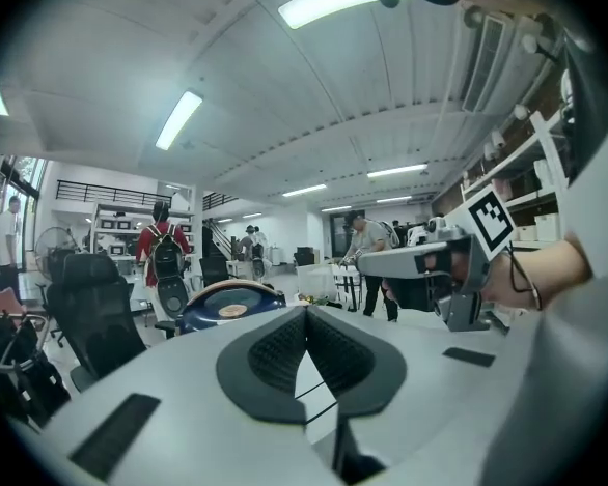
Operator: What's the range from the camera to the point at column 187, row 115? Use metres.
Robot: The camera is separated from the point at column 187, row 115 by 1.08 m.
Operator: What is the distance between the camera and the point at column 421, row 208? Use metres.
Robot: The image puts the point at column 421, row 208 at a depth of 4.94 m.
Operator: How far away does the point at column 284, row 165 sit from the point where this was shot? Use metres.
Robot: The distance between the lens and the point at column 284, row 165 is 3.14 m.
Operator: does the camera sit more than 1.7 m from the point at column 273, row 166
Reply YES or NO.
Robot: YES.
